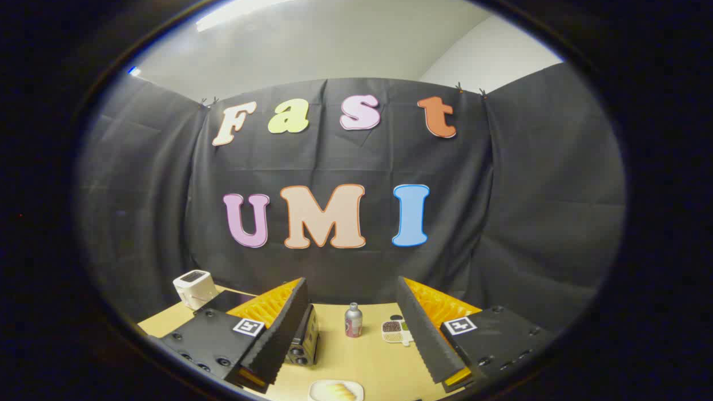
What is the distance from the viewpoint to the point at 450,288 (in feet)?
2.706

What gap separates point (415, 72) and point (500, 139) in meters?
0.718

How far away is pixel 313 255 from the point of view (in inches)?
30.96

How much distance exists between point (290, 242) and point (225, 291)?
0.413 metres

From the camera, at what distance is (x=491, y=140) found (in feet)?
2.469

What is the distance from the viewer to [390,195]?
0.780 meters

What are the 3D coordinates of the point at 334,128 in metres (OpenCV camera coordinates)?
(-0.102, -0.380, 0.792)

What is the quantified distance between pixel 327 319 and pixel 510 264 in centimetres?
88.7

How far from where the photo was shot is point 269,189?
796 millimetres

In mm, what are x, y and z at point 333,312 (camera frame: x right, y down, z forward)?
(-111, 597, 715)

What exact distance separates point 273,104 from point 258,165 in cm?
40.5

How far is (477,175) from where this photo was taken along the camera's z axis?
75.7 cm

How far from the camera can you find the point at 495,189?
0.742 meters

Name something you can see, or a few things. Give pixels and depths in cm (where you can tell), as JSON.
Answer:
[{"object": "toaster oven", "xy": [303, 341], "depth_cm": 32.8}, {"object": "white toaster", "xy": [192, 287]}, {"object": "small can", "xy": [353, 320], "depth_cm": 50.8}, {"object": "plain white ceiling", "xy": [342, 44]}, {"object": "tan table", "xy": [382, 358]}]

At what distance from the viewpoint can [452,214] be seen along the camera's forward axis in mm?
767
